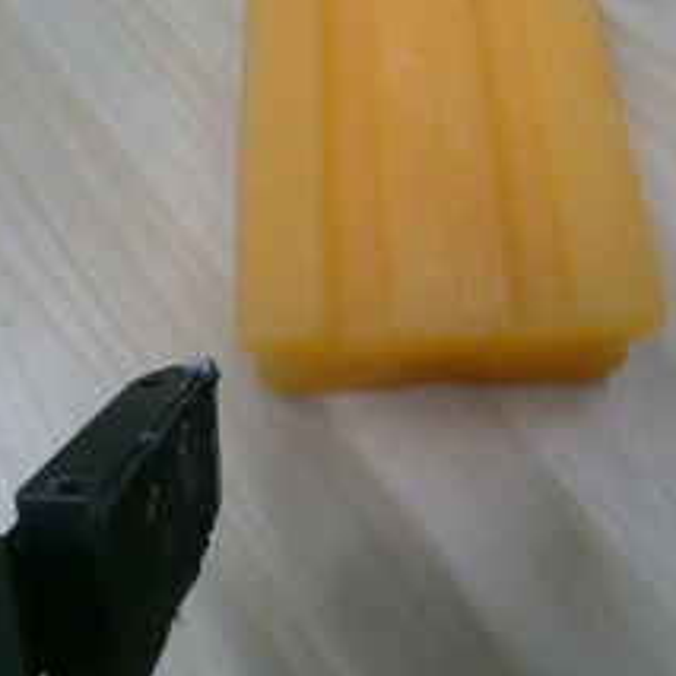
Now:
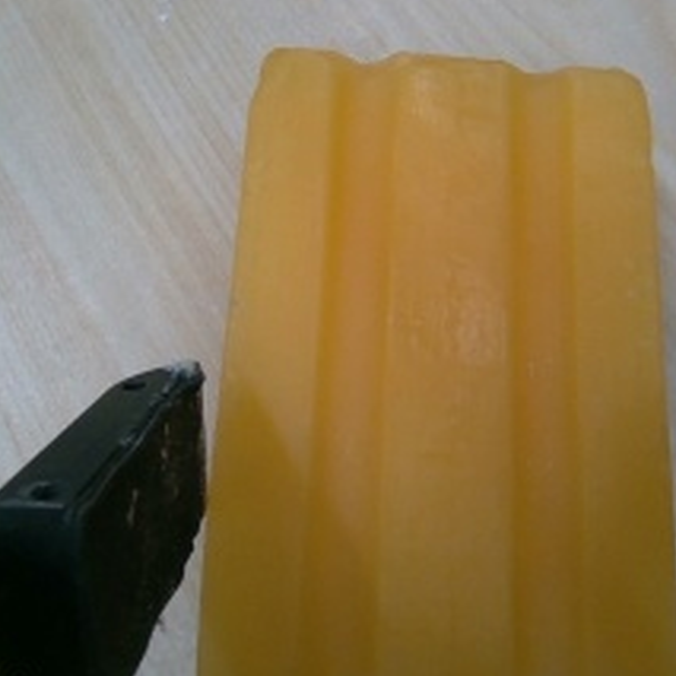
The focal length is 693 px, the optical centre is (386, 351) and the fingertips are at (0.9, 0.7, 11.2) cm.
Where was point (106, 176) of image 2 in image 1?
[129, 46]
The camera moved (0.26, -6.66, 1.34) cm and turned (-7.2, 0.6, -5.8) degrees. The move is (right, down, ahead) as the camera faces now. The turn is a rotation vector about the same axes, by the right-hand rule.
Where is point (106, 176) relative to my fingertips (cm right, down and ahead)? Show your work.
Same point in image 1: (129, 46)
Lens distortion: small
Corrected for the turn = (129, 46) rotated by (7.2, -0.6, 5.8) degrees = (142, -94)
Shift in y = -94 - 176 = -270 px
Pixels from centre = -94 - 351 = -445 px
Depth = (focal length * move down - pixels from centre * move ahead) / shift = (693 * (-6.66) - (-445) * 1.34) / (-270) = (-4615.38 - (-596.3)) / (-270) = -4019.08 / (-270) = 14.9 cm
Right of the camera = (x - centre x) * depth / focal length = (106 - 386) * 14.9 / 693 = -6.0 cm
Down from the camera = (y - centre y) * depth / focal length = (176 - 351) * 14.9 / 693 = -3.8 cm
Offset = (right, down, depth) - fingertips = (-6.0, -3.8, 14.9) - (0.9, 0.7, 11.2) = (-6.9, -4.5, 3.7) cm
Would the fingertips close on that exact spot? no
